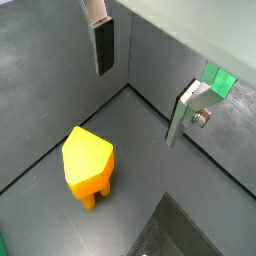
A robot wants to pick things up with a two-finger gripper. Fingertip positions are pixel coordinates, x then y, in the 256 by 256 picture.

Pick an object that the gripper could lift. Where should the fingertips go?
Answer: [[61, 185], [118, 152]]

